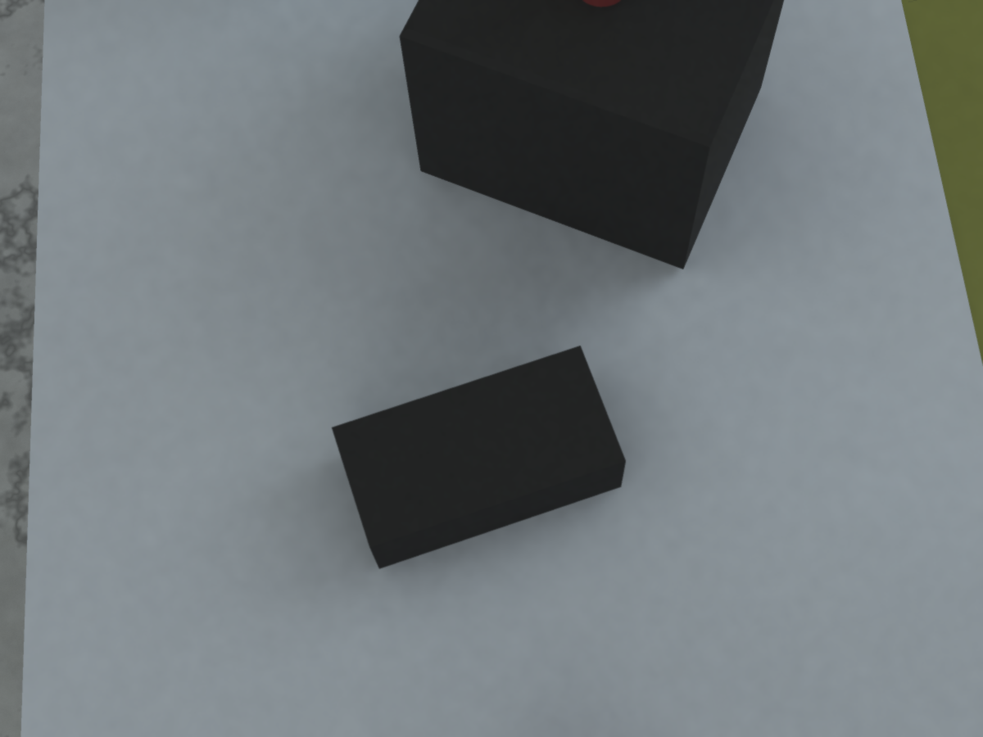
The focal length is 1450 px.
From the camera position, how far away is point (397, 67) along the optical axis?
0.500 m

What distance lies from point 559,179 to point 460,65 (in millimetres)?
55

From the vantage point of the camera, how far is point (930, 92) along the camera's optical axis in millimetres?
492

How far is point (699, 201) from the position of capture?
426 mm

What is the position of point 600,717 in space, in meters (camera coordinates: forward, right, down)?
(0.418, 0.032, 0.101)

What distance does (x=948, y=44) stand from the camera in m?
0.499

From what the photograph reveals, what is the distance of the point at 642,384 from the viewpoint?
1.492ft

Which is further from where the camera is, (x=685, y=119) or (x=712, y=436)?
(x=712, y=436)

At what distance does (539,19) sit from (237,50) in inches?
5.55

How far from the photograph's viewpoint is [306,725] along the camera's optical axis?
42.0cm

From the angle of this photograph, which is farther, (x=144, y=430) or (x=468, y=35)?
(x=144, y=430)

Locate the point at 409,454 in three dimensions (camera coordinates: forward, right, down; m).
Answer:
(0.421, -0.024, 0.025)

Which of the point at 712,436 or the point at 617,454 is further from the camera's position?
the point at 712,436

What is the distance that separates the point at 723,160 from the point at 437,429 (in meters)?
0.125

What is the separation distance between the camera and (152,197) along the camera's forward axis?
48.4 centimetres

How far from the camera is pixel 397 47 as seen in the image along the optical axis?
502 millimetres

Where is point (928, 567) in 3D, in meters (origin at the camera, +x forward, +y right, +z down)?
(0.431, 0.130, 0.059)

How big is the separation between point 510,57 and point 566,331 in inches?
3.81

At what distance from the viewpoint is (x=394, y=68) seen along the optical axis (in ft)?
1.639

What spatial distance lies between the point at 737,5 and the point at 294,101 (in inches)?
6.42

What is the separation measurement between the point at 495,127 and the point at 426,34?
40 millimetres
